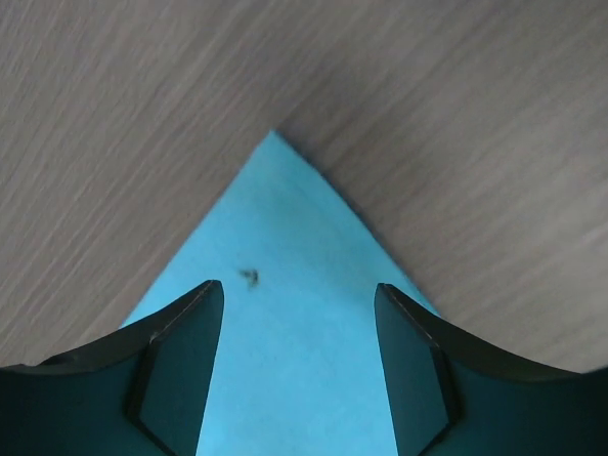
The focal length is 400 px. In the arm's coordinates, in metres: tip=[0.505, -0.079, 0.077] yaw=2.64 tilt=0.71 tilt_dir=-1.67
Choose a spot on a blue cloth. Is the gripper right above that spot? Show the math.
Blue cloth: pixel (298, 417)
Where the gripper would land: (332, 258)
Error right in the image ≈ -0.020 m
Error up in the image ≈ -0.097 m
Image right, in the arm's axes = (cos(yaw), sin(yaw)) = (cos(2.64), sin(2.64)) = (-0.877, 0.481)
Image up, in the arm's axes = (-sin(yaw), cos(yaw)) = (-0.481, -0.877)
Move = error right * image right + error up * image up = -0.020 * (-0.877, 0.481) + (-0.097) * (-0.481, -0.877) = (0.064, 0.075) m
New position = tip + move = (0.505, -0.079) + (0.064, 0.075) = (0.569, -0.004) m
Distance to move = sqrt(0.064^2 + 0.075^2) = 0.099 m
Lined up (within 0.02 m)? 0.099 >= 0.02, so no
